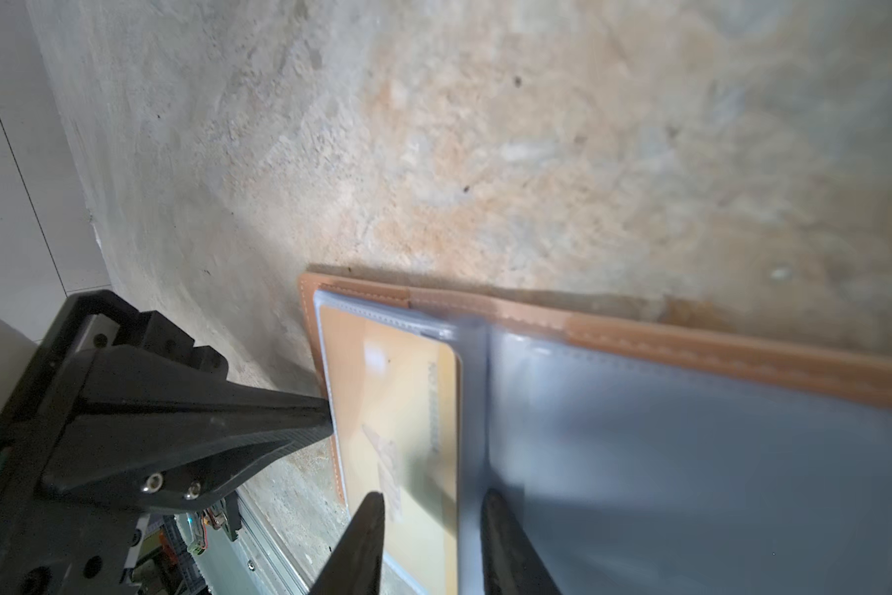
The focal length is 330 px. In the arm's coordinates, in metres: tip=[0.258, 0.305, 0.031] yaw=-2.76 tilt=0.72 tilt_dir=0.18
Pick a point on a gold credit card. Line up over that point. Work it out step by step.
Gold credit card: pixel (400, 392)
Where the gripper would land: (430, 503)
Error right in the image ≈ -0.012 m
Error up in the image ≈ 0.030 m
Image right, in the arm's axes = (cos(yaw), sin(yaw)) = (cos(-2.76), sin(-2.76)) = (-0.928, -0.372)
Image up, in the arm's axes = (-sin(yaw), cos(yaw)) = (0.372, -0.928)
Move = error right × image right + error up × image up = -0.012 × (-0.928, -0.372) + 0.030 × (0.372, -0.928) = (0.022, -0.023) m
Goal = tip + move = (0.258, 0.305) + (0.022, -0.023) = (0.280, 0.282) m
Length of the move = √(0.022² + (-0.023)²) = 0.032 m
Lined up already (within 0.02 m)? 0.032 ≥ 0.02, so no
